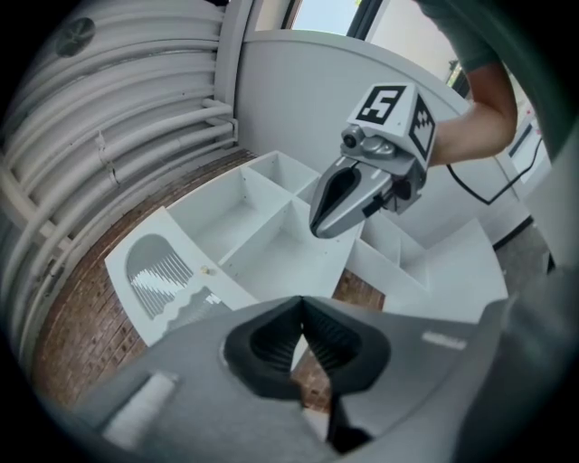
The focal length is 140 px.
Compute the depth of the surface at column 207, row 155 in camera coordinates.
48.3 in
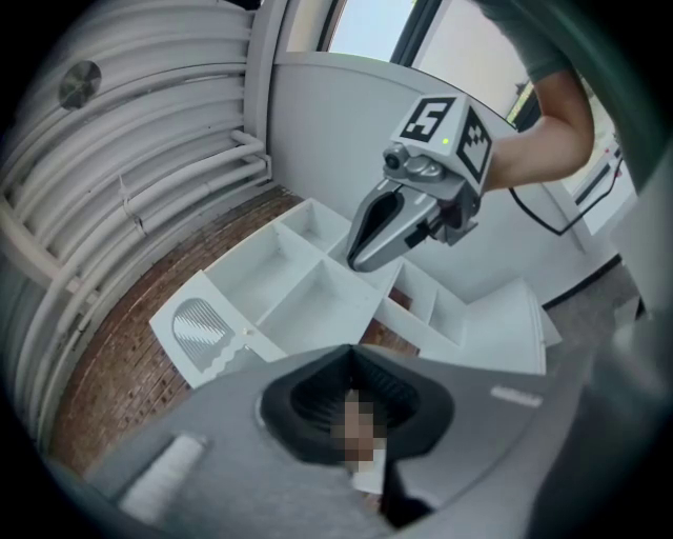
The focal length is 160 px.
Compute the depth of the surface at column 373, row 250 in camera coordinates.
5.8 in
